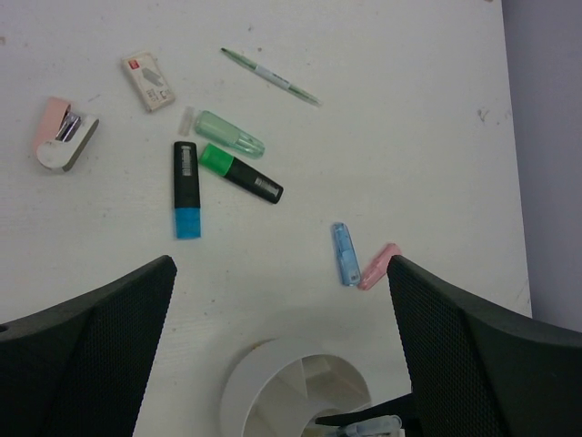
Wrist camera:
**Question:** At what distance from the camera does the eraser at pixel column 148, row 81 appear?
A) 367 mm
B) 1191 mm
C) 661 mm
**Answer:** A

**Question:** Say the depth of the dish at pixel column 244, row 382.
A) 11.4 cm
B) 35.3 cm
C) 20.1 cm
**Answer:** B

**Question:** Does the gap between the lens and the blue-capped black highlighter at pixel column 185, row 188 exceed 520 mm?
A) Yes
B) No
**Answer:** B

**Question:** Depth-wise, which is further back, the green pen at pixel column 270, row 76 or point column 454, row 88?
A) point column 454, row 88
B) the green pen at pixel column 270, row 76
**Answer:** A

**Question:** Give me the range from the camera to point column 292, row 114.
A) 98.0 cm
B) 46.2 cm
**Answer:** B

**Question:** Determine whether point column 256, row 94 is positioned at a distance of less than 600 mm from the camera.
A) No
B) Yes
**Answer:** B

